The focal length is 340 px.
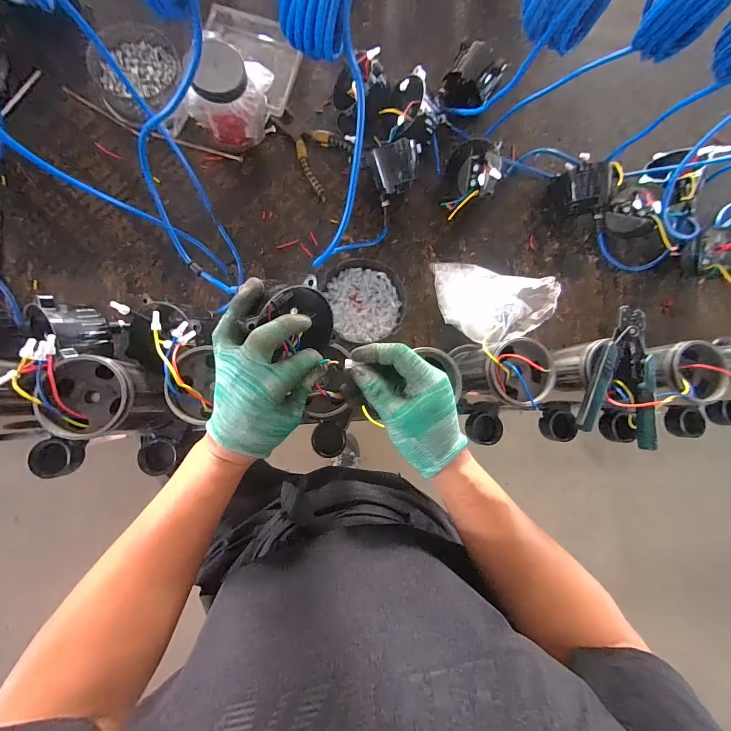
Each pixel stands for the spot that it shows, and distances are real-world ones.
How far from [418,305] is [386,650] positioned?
0.51 metres

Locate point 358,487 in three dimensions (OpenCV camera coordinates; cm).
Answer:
(-1.0, 18.0, 50.0)

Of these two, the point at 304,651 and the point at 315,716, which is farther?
the point at 304,651

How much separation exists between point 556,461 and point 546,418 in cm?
104.7

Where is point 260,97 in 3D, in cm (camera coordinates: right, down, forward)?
(-16.2, -41.5, 52.7)

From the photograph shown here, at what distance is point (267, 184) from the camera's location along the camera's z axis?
608mm

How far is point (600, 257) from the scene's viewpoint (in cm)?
66.7

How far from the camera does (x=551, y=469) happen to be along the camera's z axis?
4.825ft

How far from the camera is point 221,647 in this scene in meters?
0.23

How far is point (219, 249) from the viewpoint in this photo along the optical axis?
1.879ft

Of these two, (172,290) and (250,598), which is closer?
(250,598)

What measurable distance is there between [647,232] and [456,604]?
0.74 meters

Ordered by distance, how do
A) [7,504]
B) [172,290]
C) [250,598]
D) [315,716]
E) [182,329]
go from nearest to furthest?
[315,716], [250,598], [182,329], [172,290], [7,504]

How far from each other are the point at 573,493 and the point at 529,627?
1404 millimetres

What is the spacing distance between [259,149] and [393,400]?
1.802ft

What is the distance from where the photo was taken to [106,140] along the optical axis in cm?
58.2

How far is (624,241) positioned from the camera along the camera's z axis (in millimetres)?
659

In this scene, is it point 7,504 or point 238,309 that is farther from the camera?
point 7,504

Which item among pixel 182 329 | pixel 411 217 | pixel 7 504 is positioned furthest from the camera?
pixel 7 504

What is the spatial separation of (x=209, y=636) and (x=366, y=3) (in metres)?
0.98

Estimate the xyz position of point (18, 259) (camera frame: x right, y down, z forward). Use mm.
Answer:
(-541, -165, 534)

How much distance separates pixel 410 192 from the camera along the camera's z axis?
0.64m

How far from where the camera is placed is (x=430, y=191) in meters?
0.64
